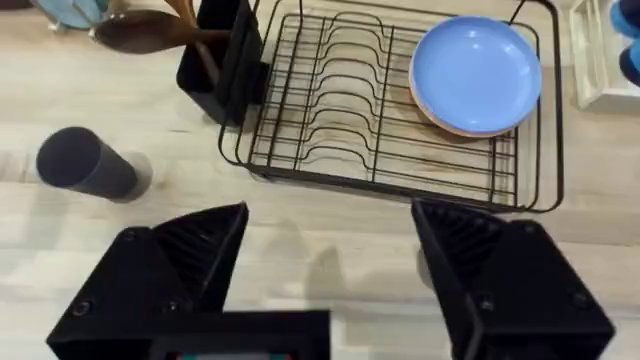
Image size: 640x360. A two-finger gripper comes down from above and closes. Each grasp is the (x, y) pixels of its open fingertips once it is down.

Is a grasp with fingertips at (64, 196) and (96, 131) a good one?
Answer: Yes

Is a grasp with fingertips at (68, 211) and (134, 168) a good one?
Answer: No

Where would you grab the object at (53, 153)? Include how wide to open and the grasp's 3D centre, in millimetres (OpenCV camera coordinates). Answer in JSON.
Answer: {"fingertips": [[64, 197], [107, 134]], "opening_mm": 90, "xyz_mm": [-294, -12, 451]}

